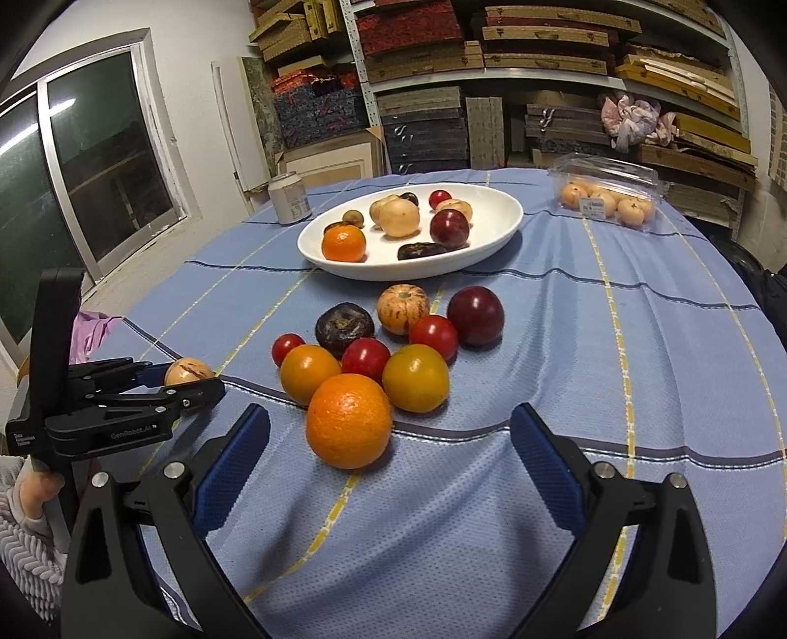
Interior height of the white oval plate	32 mm
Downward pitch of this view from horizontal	38°
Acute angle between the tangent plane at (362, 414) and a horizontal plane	34°
